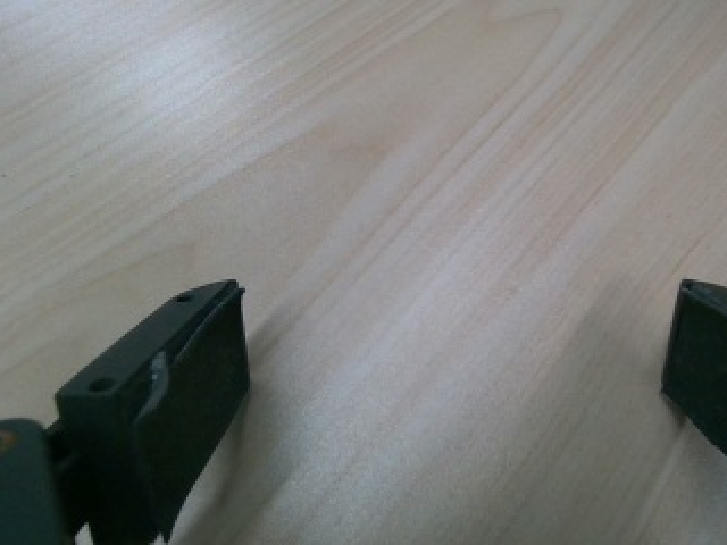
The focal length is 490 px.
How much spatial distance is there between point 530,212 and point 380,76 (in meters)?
0.061

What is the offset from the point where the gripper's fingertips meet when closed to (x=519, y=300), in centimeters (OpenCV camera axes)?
(1.6, -0.1, -0.3)

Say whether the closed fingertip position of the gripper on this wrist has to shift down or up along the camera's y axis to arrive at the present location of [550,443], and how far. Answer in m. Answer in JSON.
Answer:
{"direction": "down", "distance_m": 0.027}

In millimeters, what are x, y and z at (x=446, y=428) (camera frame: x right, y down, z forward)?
(17, 31, 98)

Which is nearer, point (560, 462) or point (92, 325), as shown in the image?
point (560, 462)

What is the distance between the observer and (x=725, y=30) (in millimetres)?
144

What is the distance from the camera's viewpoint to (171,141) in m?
0.138

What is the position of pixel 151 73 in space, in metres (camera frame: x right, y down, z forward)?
(-0.062, -0.059, 0.151)

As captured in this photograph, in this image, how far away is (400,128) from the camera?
135 mm

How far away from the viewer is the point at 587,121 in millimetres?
132

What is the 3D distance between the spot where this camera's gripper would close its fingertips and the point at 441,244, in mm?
15

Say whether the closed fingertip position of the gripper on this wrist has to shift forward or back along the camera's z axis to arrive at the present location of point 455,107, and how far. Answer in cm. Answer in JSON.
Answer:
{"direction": "forward", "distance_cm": 2.5}

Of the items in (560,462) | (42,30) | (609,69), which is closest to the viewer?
(560,462)

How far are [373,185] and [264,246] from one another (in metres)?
0.031

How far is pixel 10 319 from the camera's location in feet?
0.384

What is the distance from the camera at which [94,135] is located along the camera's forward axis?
141 mm

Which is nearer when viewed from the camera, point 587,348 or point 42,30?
point 587,348

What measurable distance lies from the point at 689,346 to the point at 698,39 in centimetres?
11.9

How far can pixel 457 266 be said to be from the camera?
0.114 meters

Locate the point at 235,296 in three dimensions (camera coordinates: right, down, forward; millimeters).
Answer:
(-22, 4, 86)

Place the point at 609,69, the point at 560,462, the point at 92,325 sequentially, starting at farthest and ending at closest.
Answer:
the point at 609,69, the point at 92,325, the point at 560,462

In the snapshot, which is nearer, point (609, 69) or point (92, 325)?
point (92, 325)

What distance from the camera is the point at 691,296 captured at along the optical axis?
0.250 feet

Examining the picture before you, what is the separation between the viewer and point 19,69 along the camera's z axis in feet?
0.511

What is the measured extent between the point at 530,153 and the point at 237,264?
80mm

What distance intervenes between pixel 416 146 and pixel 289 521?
0.306 feet
